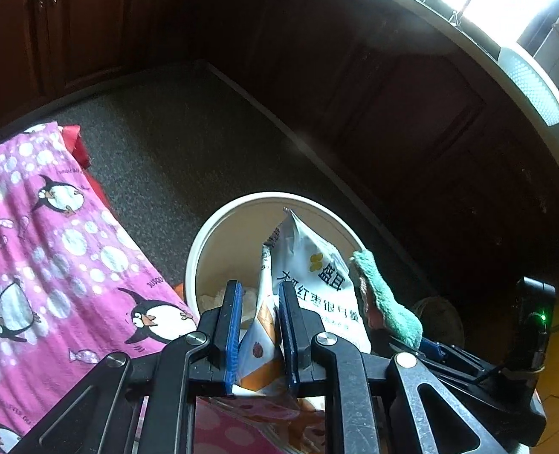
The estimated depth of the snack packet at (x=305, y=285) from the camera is 14.5 cm.
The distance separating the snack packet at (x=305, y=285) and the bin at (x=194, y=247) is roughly 17.5 cm.
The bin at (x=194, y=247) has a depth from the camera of 28.2 cm.
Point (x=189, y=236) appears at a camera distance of 80.5 cm.
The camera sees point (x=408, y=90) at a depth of 68.8 cm.
